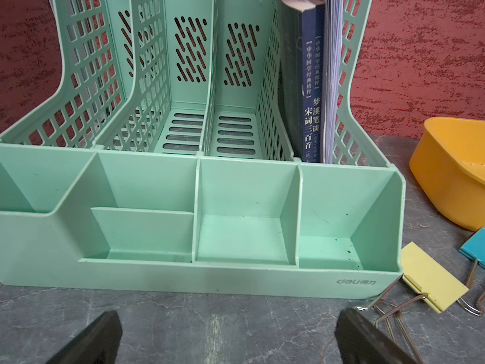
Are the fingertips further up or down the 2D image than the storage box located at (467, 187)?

down

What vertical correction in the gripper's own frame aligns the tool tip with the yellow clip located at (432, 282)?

down 6.6 centimetres

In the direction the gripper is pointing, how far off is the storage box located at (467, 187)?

approximately 15.8 centimetres

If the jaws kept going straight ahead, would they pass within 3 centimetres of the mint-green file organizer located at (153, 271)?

no

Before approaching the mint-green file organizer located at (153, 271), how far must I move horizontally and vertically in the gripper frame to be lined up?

left 5.7 centimetres; down 4.1 centimetres

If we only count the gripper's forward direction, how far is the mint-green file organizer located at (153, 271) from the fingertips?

approximately 6.6 centimetres

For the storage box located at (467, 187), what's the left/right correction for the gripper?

right 25.9 centimetres

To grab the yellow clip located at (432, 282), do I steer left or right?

right

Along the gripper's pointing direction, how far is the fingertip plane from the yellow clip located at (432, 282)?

approximately 7.9 centimetres

